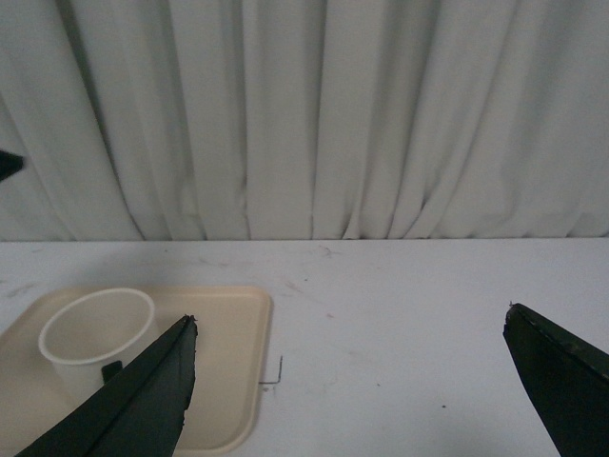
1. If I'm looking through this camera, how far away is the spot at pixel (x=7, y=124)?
About 49.9 cm.
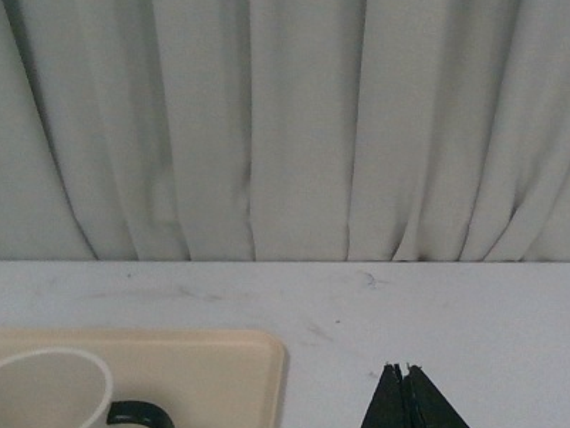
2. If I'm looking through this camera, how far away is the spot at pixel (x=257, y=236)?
About 59.8 cm.
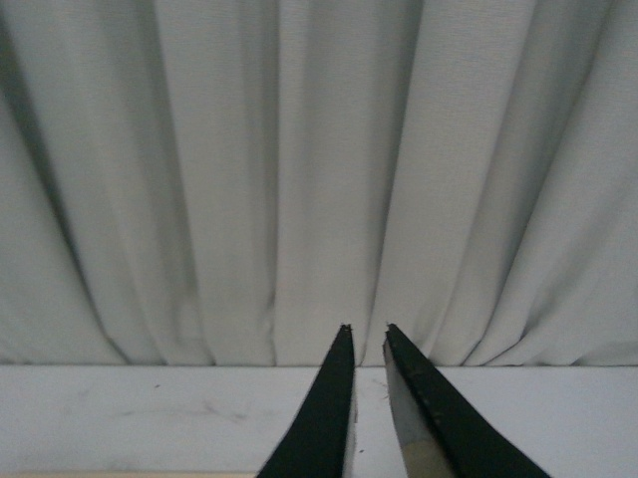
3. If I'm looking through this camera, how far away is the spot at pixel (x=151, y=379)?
About 44.7 cm.
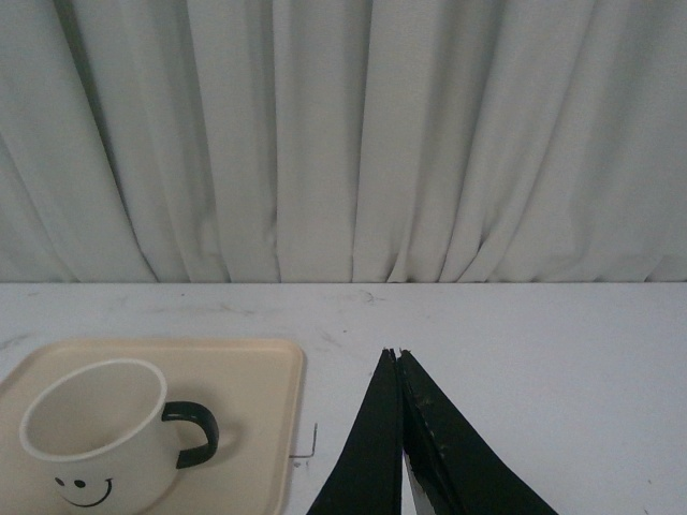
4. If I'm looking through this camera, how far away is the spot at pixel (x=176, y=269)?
About 59.5 cm.
